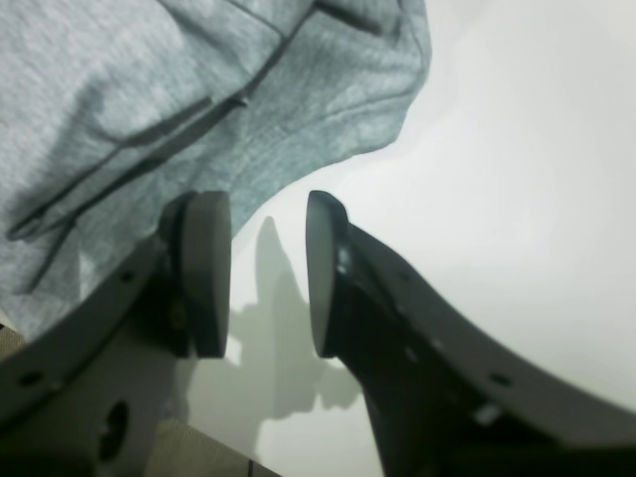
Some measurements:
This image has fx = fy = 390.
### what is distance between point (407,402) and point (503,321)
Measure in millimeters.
About 132 mm.

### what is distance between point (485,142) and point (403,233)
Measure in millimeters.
About 49 mm.

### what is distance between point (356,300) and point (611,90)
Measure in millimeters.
About 160 mm.

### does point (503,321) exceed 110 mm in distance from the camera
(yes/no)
Yes.

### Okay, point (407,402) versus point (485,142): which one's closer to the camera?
Point (407,402).

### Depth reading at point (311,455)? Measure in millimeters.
About 183 mm.

